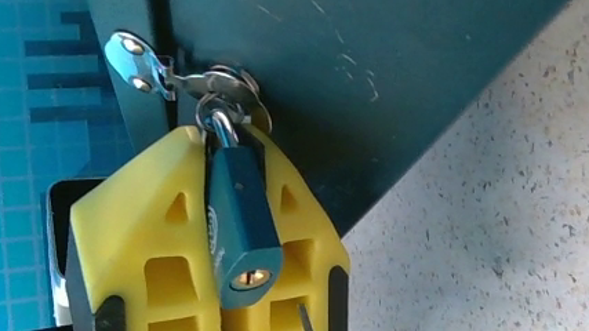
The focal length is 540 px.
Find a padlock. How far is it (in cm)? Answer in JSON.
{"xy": [242, 233], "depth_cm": 9.5}
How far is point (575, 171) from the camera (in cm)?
16.4
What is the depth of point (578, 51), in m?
0.16
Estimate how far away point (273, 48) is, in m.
0.11
